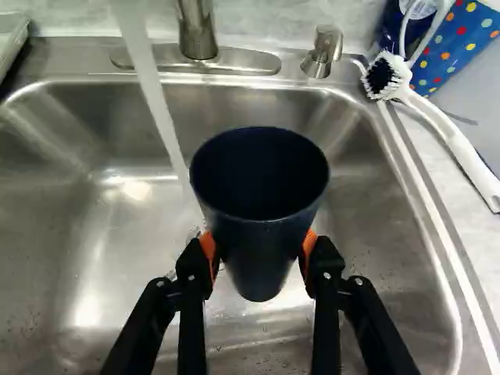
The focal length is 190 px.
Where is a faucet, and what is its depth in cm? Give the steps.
Position in the image: (198, 31)
Endpoints: (179, 31), (213, 29)
Size in pixels = √((213 - 179)² + (31 - 29)²) = 34 px
True size ≈ 4.5 cm
Distance = focal length · true size / size in pixels = 190 · 4.5 / 34 = 25.1 cm
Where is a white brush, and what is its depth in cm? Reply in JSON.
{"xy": [438, 117], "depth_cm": 28.0}
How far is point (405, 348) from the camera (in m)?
0.083
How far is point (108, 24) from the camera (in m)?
0.293
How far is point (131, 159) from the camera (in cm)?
38.8
